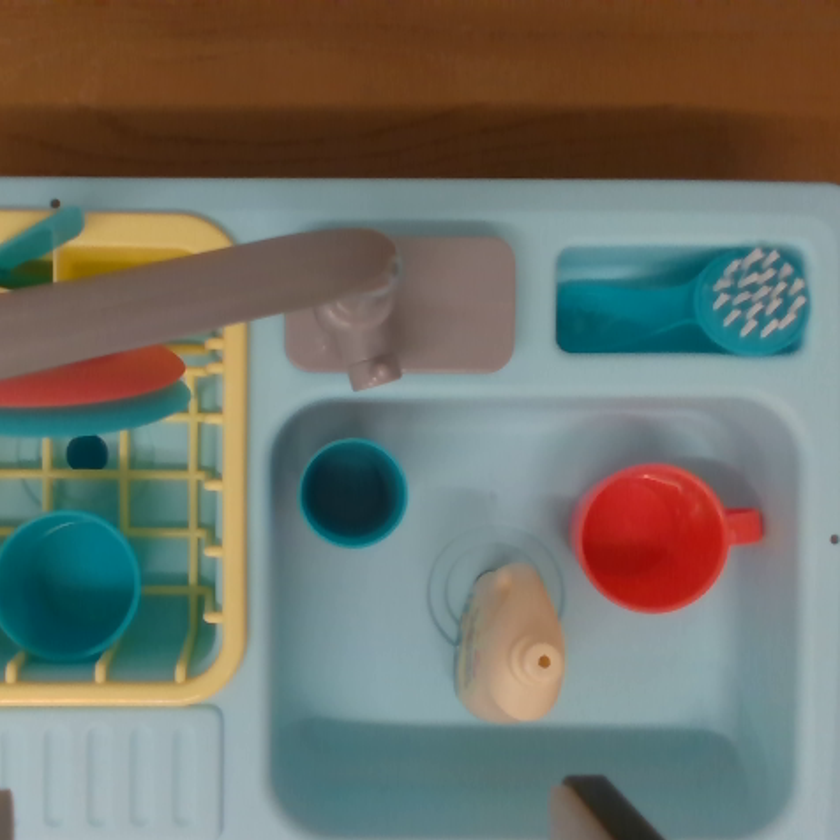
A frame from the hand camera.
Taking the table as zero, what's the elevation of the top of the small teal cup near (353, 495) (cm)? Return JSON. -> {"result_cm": 9.0}
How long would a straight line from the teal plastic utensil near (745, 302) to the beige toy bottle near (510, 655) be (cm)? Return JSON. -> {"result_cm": 15.6}
